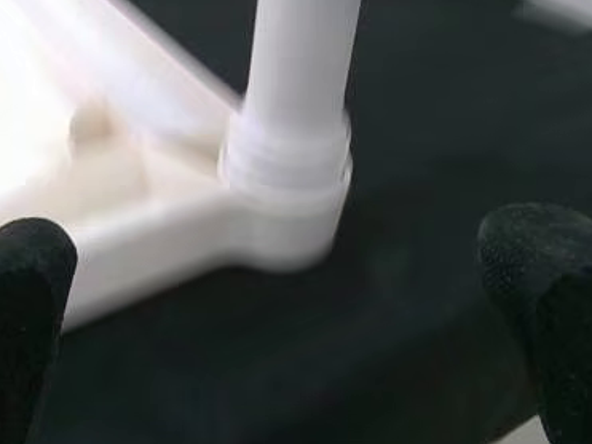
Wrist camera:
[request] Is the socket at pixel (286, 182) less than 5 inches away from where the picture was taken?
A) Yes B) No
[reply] B
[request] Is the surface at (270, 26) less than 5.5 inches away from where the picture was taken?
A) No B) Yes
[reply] A
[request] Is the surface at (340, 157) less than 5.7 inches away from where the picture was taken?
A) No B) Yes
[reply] A
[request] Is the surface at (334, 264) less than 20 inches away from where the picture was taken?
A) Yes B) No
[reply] A
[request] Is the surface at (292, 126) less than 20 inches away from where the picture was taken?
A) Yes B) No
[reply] A
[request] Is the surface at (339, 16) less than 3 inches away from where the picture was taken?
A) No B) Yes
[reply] A
